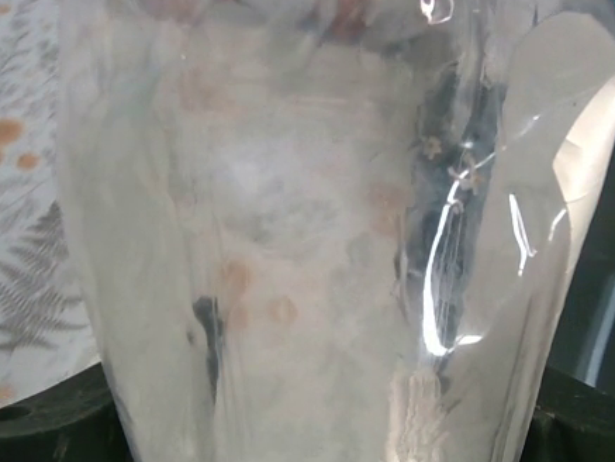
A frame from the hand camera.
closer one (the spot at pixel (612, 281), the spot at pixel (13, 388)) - The spot at pixel (13, 388)
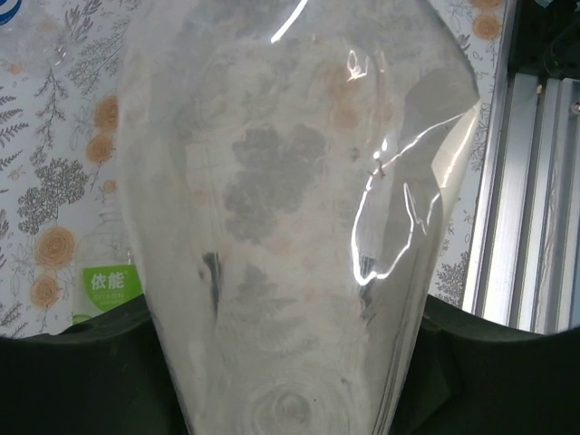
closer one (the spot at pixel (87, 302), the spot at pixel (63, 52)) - The spot at pixel (87, 302)
